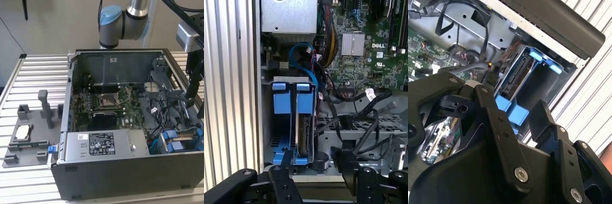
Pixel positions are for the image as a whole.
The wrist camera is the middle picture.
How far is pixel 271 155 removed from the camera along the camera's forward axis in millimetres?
248

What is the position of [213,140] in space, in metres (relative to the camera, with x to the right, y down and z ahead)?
(-0.220, 0.091, 0.392)

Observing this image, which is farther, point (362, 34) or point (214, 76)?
point (214, 76)

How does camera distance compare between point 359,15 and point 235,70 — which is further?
point 235,70

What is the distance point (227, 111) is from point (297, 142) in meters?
0.223

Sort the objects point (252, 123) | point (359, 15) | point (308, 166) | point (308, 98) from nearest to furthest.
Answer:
point (308, 98)
point (308, 166)
point (359, 15)
point (252, 123)

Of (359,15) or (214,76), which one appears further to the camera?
(214,76)

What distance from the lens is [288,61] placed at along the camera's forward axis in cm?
27.3

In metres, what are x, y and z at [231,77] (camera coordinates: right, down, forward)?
(-0.163, -0.054, 0.363)

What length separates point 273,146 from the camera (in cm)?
27.2

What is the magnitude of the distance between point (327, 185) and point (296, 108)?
0.114 metres

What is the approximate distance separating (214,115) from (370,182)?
0.377 meters

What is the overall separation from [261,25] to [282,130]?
0.701 ft

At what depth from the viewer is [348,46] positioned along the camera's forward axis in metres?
0.331

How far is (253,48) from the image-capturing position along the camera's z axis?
19.5 centimetres

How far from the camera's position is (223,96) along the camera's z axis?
0.373 meters

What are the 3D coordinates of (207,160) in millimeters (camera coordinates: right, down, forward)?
(-241, 143, 401)

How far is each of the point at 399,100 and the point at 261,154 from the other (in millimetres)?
317

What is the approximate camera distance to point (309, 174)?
23.2cm

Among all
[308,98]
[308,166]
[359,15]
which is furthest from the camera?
[359,15]

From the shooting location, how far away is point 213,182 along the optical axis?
41.5cm

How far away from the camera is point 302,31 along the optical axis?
0.193 meters

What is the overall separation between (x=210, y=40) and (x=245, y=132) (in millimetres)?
214
